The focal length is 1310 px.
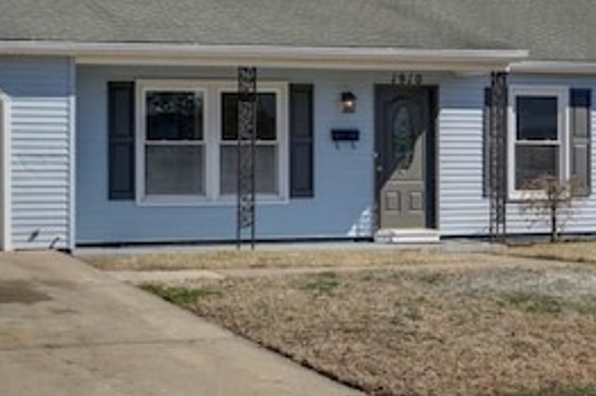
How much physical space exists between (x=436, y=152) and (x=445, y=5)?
133 inches

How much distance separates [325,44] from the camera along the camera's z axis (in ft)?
58.7

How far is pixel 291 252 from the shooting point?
17.6 meters

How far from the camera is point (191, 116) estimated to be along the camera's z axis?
1816 cm

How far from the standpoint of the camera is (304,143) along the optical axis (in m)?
18.6

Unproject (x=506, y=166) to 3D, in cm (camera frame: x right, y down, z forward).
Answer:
(312, -48, 1972)

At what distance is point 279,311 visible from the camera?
12.2 m

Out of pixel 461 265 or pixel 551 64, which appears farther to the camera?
pixel 551 64

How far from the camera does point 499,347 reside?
34.9ft

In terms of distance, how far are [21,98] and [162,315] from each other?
5.55m

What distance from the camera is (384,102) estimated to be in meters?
19.1

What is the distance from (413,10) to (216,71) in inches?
159

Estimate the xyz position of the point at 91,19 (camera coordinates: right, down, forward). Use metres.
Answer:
(-2.79, -2.42, 17.53)

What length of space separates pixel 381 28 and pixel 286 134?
2158 millimetres

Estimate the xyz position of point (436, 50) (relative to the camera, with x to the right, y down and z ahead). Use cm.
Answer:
(192, -205, 1814)

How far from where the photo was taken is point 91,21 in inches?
687

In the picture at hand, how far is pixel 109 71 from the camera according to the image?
17.6 metres

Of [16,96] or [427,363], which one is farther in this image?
[16,96]

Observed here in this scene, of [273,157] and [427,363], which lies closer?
[427,363]

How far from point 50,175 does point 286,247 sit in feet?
11.6

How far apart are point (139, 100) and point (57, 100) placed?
146cm

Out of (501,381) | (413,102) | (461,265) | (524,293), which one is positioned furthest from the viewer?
(413,102)

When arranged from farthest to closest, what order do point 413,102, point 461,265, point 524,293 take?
point 413,102
point 461,265
point 524,293
